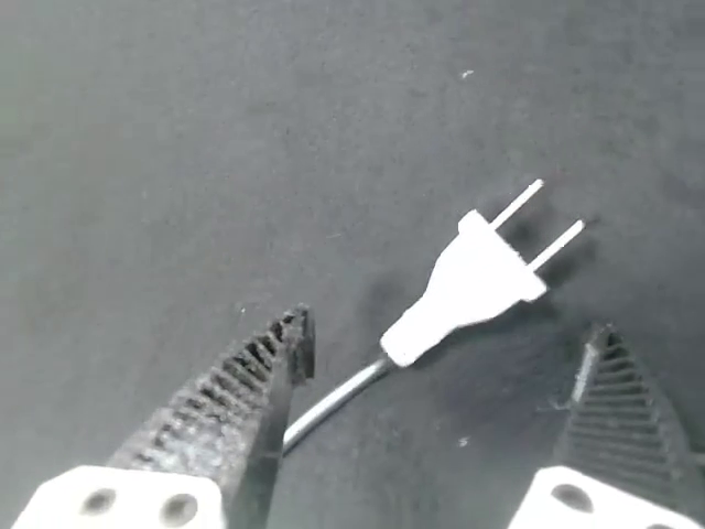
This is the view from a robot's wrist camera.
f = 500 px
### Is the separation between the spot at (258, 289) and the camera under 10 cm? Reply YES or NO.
NO

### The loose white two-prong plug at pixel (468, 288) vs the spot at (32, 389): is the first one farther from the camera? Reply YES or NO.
NO

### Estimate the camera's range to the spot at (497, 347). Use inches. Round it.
5

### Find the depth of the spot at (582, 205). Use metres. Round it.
0.12

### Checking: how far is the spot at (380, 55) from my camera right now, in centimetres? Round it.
14

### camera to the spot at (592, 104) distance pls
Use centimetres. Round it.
12

